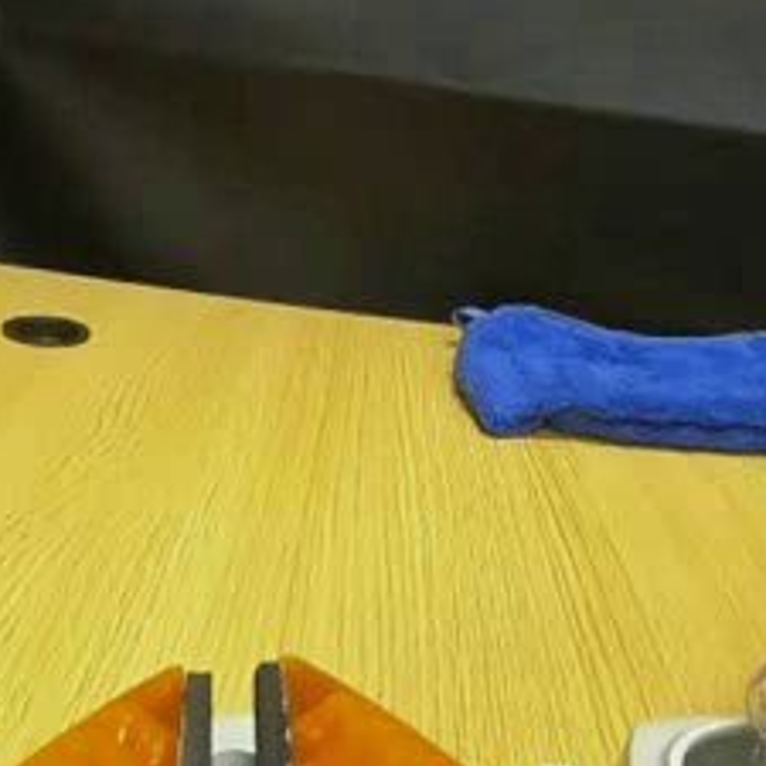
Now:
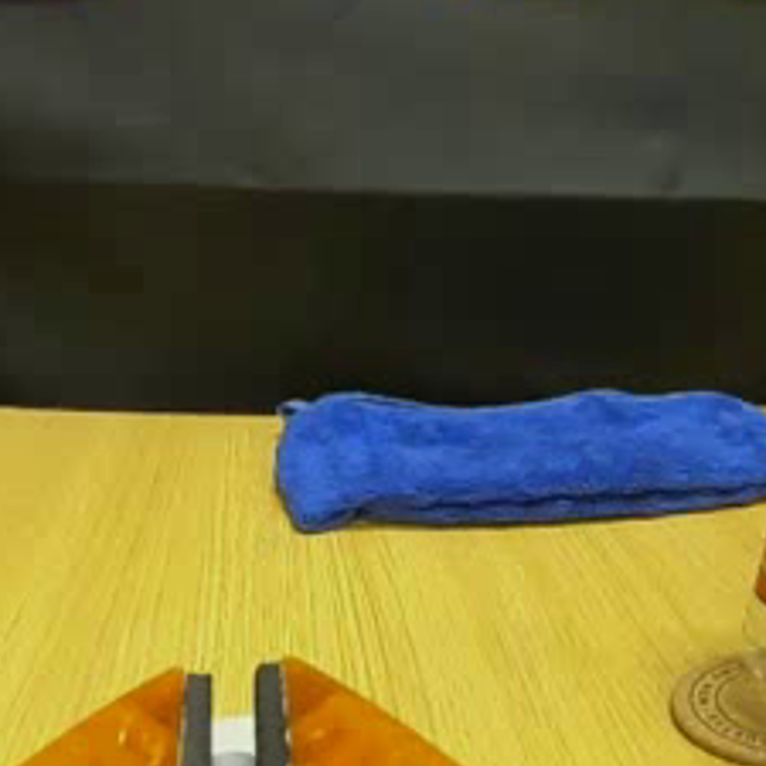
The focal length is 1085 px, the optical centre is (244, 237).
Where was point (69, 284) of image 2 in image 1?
[250, 173]
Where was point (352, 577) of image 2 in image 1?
[539, 483]
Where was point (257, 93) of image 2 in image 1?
out of view
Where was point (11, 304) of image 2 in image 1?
[187, 189]
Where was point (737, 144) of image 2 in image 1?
out of view
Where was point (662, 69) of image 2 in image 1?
out of view
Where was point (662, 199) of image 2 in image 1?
out of view
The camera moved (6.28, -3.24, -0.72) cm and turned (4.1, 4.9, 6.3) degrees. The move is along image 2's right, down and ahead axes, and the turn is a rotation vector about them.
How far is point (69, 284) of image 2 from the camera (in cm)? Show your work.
In image 1: (250, 173)
Lens distortion: too large to triangulate
Depth ~ 78.7 cm
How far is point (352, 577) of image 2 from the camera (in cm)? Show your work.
In image 1: (539, 483)
Lens distortion: too large to triangulate
Depth ~ 49.4 cm
